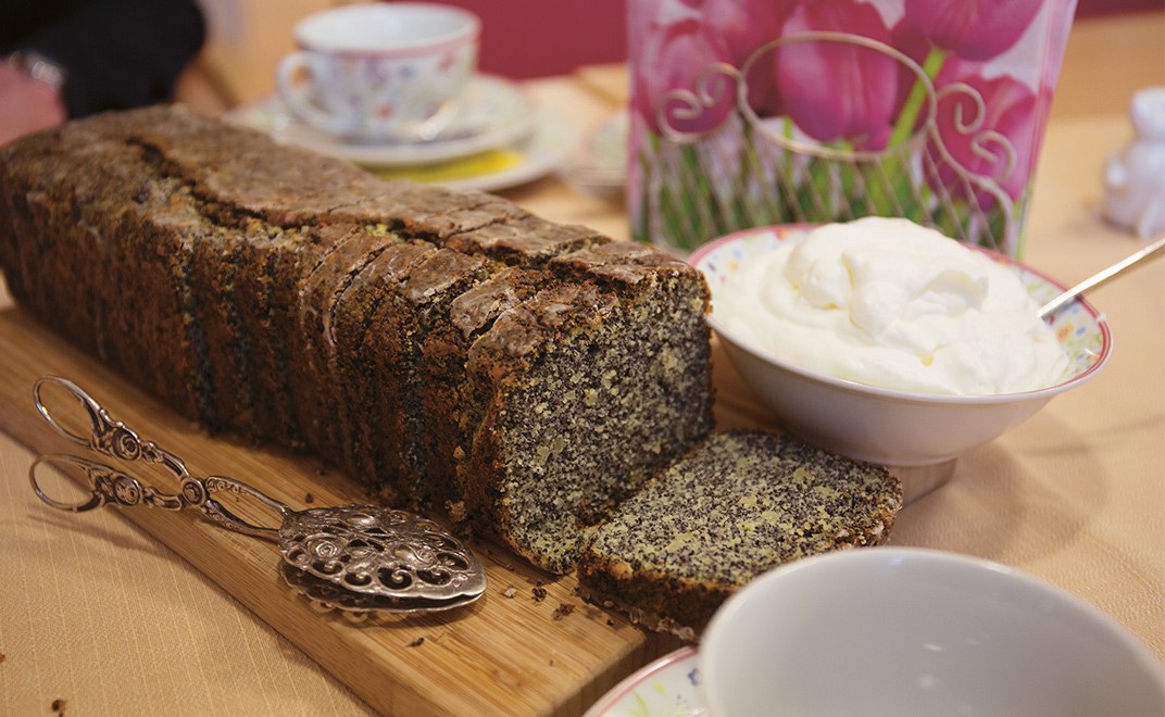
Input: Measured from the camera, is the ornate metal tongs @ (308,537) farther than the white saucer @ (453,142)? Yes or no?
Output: No.
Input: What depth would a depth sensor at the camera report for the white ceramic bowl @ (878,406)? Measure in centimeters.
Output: 59.1cm.
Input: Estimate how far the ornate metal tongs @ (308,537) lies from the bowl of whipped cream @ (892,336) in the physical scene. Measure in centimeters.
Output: 23.3cm.
